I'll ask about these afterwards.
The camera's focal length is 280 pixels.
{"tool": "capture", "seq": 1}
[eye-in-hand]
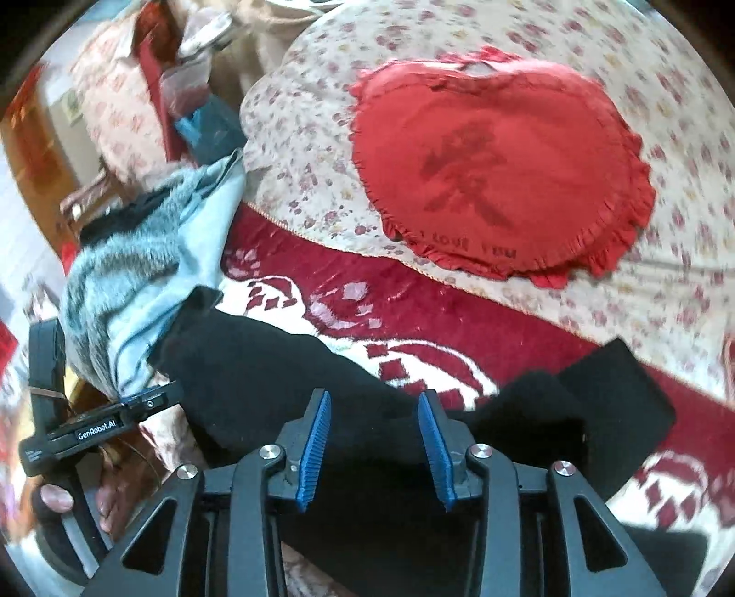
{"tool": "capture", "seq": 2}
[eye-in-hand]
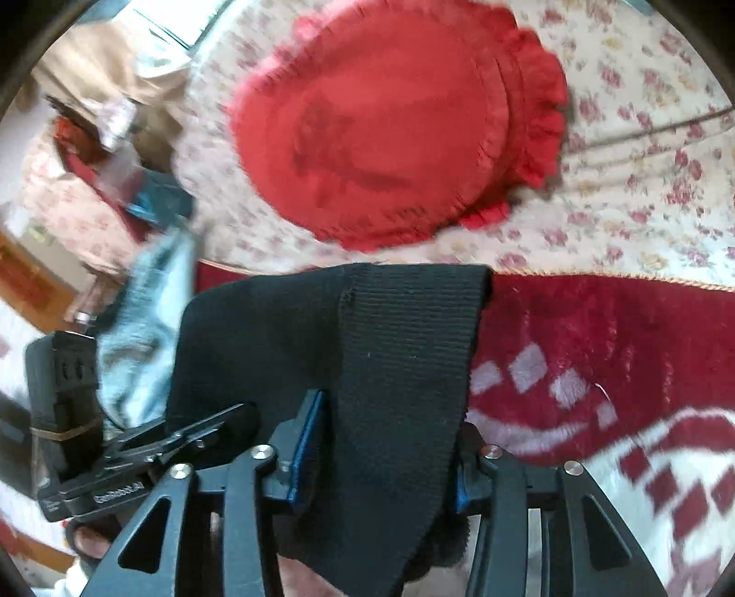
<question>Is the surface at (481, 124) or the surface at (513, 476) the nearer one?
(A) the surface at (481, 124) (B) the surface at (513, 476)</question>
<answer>(B) the surface at (513, 476)</answer>
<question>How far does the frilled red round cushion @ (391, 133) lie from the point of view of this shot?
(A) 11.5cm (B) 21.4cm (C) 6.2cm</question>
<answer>(B) 21.4cm</answer>
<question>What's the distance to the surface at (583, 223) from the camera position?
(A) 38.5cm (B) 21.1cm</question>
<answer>(B) 21.1cm</answer>
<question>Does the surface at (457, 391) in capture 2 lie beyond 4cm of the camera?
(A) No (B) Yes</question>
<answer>(B) Yes</answer>
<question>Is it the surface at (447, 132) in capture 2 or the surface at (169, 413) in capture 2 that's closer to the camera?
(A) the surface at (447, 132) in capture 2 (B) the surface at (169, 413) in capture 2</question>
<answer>(B) the surface at (169, 413) in capture 2</answer>
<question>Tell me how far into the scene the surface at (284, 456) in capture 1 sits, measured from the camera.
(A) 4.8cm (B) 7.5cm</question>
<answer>(B) 7.5cm</answer>
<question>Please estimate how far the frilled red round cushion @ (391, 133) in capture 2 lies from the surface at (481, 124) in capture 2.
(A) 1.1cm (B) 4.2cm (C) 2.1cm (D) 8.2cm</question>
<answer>(D) 8.2cm</answer>
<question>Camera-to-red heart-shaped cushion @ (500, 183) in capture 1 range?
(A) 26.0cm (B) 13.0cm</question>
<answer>(A) 26.0cm</answer>
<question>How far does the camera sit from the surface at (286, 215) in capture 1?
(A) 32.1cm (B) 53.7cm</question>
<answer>(B) 53.7cm</answer>
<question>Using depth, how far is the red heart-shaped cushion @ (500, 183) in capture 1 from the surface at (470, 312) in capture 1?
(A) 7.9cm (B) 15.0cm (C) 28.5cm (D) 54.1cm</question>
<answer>(B) 15.0cm</answer>
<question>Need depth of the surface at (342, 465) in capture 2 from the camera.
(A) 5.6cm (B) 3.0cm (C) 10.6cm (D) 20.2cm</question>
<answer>(C) 10.6cm</answer>
